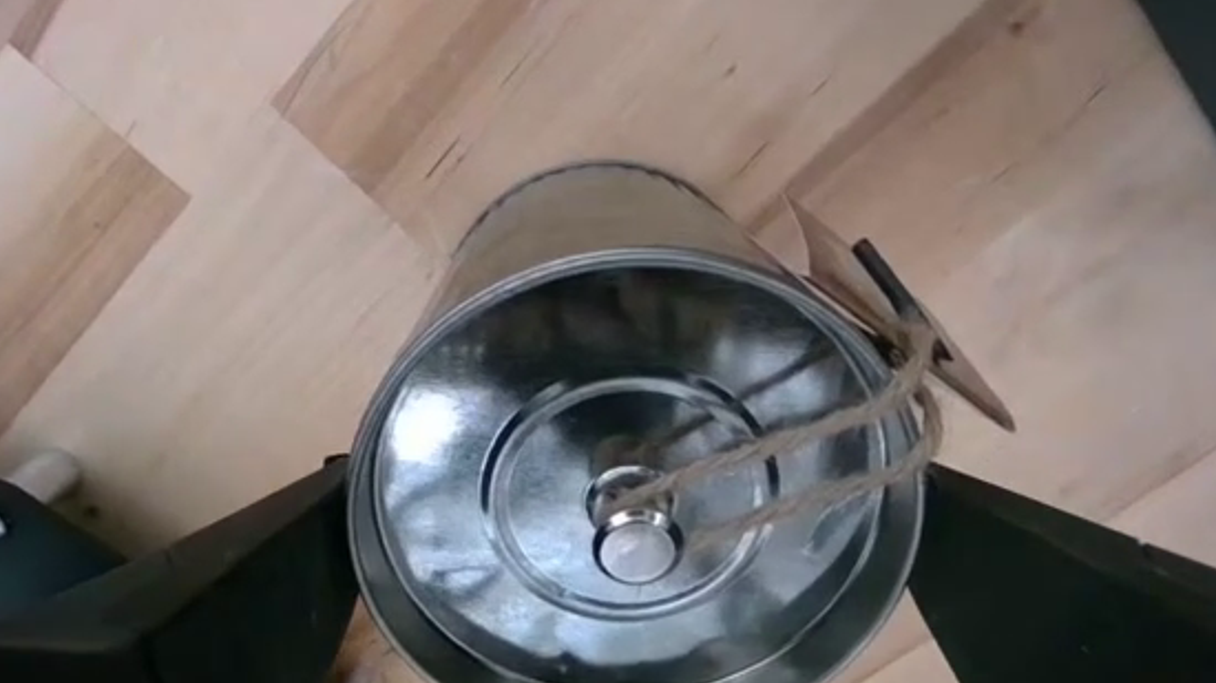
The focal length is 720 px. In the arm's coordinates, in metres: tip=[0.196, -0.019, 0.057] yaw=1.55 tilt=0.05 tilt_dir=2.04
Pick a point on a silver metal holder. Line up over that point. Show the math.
Silver metal holder: at (622, 520)
Where the gripper would land: (637, 494)
Gap right in the picture ~ -0.004 m
Gap up in the picture ~ 0.003 m
Picture right, in the arm's axes = (cos(yaw), sin(yaw)) = (cos(1.55), sin(1.55)) = (0.021, 1.000)
Picture up, in the arm's axes = (-sin(yaw), cos(yaw)) = (-1.000, 0.021)
Move = gap right * picture right + gap up * picture up = -0.004 * (0.021, 1.000) + 0.003 * (-1.000, 0.021) = (-0.003, -0.004) m
New position = tip + move = (0.196, -0.019) + (-0.003, -0.004) = (0.193, -0.023) m
Length of the move = sqrt((-0.003)**2 + (-0.004)**2) = 0.005 m
Lined up before moving (within 0.02 m)? 0.005 < 0.02, so yes
